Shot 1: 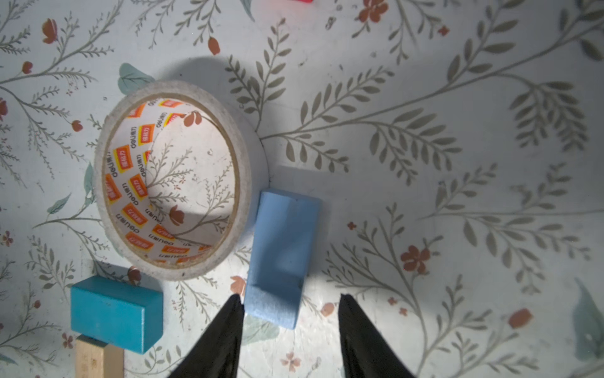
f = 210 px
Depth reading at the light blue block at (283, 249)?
10.2 centimeters.
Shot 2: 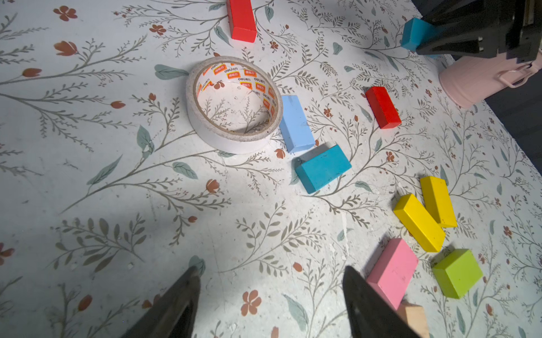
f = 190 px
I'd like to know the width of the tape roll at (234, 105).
9.0 centimeters.
